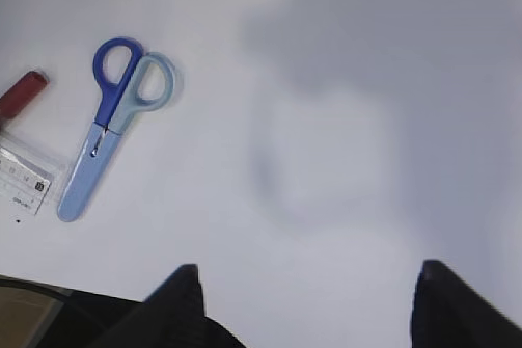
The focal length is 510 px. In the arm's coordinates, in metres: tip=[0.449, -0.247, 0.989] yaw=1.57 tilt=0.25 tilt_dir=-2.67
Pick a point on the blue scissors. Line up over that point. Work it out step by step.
Blue scissors: at (106, 127)
Where the gripper would land: (336, 146)
Offset right in the picture ≈ -0.141 m
Offset up in the picture ≈ 0.010 m
Picture right, in the arm's axes = (cos(yaw), sin(yaw)) = (cos(1.57), sin(1.57)) = (0.001, 1.000)
Picture up, in the arm's axes = (-sin(yaw), cos(yaw)) = (-1.000, 0.001)
Move = offset right * picture right + offset up * picture up = -0.141 * (0.001, 1.000) + 0.010 * (-1.000, 0.001) = (-0.010, -0.141) m
Target = tip + move = (0.449, -0.247) + (-0.010, -0.141) = (0.439, -0.388) m
Length of the move = sqrt((-0.010)^2 + (-0.141)^2) = 0.141 m
Lined up to begin with (within 0.02 m)? 0.141 >= 0.02, so no
